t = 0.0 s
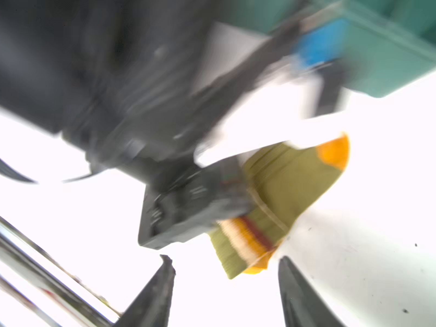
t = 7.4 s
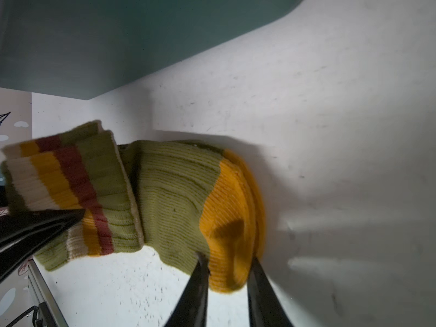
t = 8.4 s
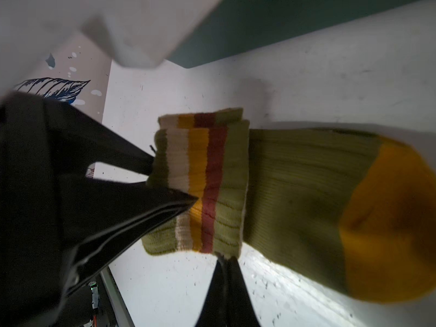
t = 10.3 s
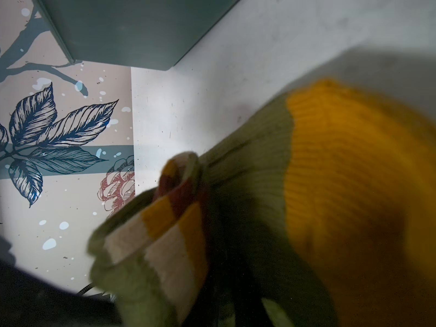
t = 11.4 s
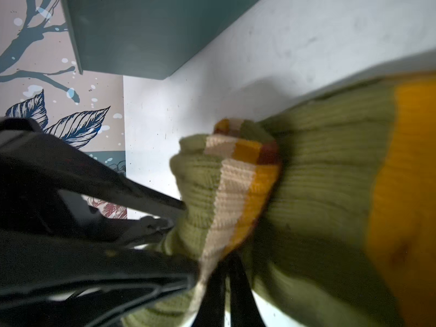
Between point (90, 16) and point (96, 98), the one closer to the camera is point (90, 16).
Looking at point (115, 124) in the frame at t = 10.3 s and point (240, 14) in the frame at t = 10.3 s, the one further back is point (115, 124) in the frame at t = 10.3 s.
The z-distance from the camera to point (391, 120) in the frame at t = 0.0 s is 8.8 inches.
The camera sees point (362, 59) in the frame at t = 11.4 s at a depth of 2.2 inches.
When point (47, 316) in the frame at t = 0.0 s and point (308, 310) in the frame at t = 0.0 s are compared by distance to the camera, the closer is point (308, 310) in the frame at t = 0.0 s.
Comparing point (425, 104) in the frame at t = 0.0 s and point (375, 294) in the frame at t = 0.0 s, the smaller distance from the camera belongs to point (375, 294) in the frame at t = 0.0 s.
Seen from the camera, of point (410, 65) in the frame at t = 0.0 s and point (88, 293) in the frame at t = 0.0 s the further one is point (88, 293) in the frame at t = 0.0 s.
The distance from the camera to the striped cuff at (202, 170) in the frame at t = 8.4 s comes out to 4.2 inches.
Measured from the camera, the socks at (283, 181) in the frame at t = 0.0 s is 8.3 inches away.
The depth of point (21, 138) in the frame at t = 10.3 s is 21.0 inches.
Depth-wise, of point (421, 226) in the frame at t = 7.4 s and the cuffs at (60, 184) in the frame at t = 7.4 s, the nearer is point (421, 226) in the frame at t = 7.4 s.
